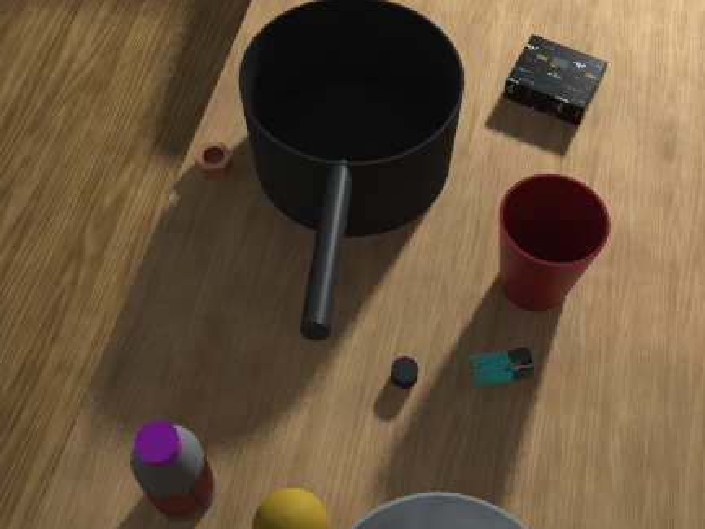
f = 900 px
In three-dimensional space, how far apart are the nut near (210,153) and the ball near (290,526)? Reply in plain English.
Roughly 0.391 metres.

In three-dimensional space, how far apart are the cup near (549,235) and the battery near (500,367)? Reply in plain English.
Roughly 0.139 metres.

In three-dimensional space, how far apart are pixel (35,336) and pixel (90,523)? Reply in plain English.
Roughly 0.877 metres.

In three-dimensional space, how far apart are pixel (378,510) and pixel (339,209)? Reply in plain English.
Roughly 0.233 metres.

